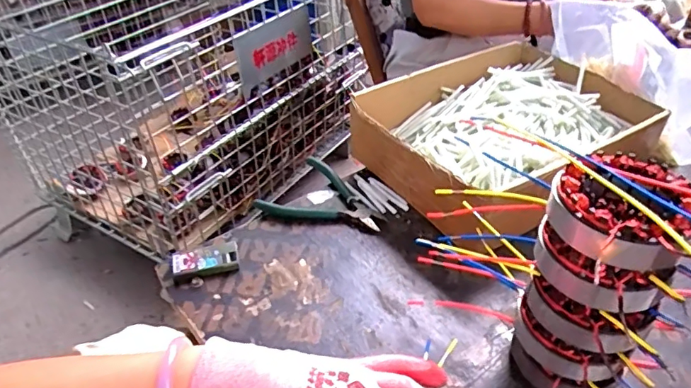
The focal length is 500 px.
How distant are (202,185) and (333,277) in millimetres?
633

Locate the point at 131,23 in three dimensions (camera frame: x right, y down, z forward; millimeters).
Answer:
(-707, -565, 1658)

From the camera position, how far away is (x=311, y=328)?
467 mm

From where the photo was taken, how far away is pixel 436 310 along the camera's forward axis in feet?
1.569

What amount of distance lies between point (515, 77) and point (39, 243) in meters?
1.324

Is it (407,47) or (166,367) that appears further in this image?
(407,47)

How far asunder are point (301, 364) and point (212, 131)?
980mm

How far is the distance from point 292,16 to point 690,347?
1.025 meters

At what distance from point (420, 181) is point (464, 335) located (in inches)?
6.71

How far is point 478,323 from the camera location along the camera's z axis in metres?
0.468

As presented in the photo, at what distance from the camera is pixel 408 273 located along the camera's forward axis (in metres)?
0.517

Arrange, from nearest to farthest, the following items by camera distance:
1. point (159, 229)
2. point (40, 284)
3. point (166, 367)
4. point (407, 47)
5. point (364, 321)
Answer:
point (166, 367) → point (364, 321) → point (407, 47) → point (159, 229) → point (40, 284)

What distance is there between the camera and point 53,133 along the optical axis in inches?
49.04

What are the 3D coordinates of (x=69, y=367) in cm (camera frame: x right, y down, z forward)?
(-18.9, 11.9, 34.4)

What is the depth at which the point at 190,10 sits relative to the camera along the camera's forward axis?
1.776m

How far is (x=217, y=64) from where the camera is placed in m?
1.669

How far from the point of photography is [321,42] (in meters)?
1.332

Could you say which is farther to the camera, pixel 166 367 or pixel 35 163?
pixel 35 163

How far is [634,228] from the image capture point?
29.1 cm

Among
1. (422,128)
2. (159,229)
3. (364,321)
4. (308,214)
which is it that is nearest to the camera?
(364,321)

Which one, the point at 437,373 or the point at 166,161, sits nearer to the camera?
the point at 437,373

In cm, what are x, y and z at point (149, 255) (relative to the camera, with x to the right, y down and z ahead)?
(-47.2, 14.7, 120.5)

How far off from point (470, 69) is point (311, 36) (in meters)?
0.680
